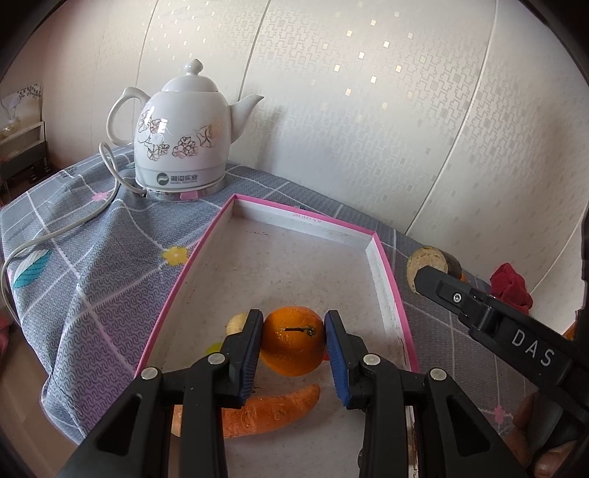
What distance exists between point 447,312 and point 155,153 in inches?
17.16

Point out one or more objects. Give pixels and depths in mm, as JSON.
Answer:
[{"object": "white flowered kettle", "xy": [180, 136], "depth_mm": 223}, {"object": "pink-rimmed box", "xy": [387, 279], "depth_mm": 226}, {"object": "carrot", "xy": [272, 408], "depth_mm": 109}, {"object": "orange", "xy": [293, 349], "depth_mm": 105}]

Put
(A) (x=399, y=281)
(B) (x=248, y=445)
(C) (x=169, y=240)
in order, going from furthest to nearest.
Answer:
(A) (x=399, y=281) → (C) (x=169, y=240) → (B) (x=248, y=445)

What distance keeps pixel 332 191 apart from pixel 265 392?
35.6 cm

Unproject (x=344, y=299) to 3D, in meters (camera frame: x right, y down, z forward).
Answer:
(0.052, 0.044, 0.221)

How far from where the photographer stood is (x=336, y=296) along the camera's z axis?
0.728 ft

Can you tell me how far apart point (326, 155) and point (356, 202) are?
0.335 feet

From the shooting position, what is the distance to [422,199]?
1.137ft

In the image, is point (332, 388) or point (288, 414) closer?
point (288, 414)

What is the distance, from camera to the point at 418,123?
280 millimetres

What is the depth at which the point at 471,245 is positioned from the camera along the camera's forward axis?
34.4 cm

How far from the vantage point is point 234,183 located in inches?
13.87

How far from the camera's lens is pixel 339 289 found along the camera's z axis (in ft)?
0.755

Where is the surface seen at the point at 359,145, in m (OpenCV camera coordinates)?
(0.113, -0.189, 0.339)

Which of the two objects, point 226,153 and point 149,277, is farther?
point 226,153

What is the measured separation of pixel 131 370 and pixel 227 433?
0.082 m

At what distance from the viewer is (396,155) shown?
325 mm

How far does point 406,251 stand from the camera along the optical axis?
337 millimetres
